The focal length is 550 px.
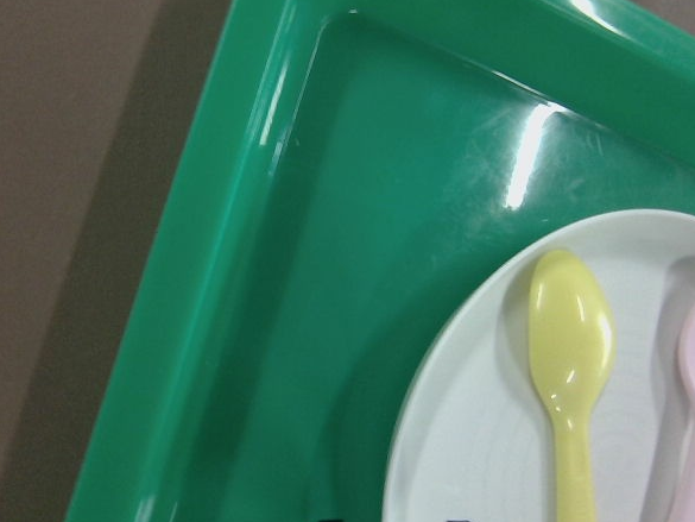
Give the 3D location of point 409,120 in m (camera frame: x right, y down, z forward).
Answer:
(0.020, -0.045, 0.174)

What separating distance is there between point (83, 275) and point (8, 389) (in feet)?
0.112

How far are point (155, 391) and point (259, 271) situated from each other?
0.048m

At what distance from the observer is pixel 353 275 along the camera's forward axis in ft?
0.553

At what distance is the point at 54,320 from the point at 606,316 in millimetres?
163

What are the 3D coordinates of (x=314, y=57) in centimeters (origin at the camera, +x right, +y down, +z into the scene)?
(-1.0, -6.1, 16.5)

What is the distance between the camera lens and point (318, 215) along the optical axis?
166 mm

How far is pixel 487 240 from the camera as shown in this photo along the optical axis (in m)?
0.181

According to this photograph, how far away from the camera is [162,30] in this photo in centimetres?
15.6

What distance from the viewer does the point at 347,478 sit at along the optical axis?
6.57 inches

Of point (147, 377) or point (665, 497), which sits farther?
point (665, 497)

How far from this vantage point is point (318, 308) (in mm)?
165

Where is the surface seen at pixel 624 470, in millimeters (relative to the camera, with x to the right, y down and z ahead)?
(95, 72, 188)

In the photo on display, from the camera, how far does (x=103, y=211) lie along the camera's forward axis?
0.151 m

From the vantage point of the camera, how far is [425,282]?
0.175m

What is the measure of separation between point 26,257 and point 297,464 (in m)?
0.094

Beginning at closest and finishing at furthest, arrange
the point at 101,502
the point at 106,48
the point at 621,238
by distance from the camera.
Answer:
the point at 101,502 < the point at 106,48 < the point at 621,238

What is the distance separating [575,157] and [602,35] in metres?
0.044

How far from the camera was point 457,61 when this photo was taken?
0.586 ft

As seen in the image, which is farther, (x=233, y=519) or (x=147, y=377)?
(x=233, y=519)

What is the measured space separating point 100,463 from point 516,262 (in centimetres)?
12.8

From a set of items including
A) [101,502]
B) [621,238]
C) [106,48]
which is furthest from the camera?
[621,238]

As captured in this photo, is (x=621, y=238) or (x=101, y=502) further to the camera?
(x=621, y=238)
